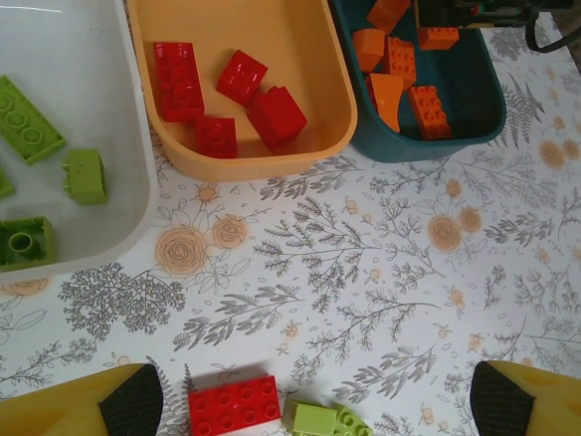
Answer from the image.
With x counting up from the image's left edge, would assigning the light green lego located at (13,116)'s x to the small red plastic brick located at (239,405) by mistake give an x that is too small or too large?
1) too small
2) too large

1) too small

If the gripper moves left in the camera's view, relative to the light green lego located at (13,116) is it heading away from it or toward it?
1) toward it
2) away from it

1) toward it

